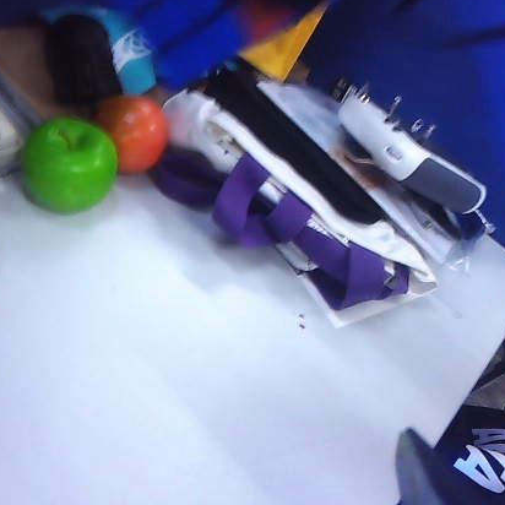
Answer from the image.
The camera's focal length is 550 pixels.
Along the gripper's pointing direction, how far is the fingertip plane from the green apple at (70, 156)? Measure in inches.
13.9 inches
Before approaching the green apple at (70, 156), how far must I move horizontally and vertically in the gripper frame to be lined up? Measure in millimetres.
Left by 130 millimetres, then down by 101 millimetres
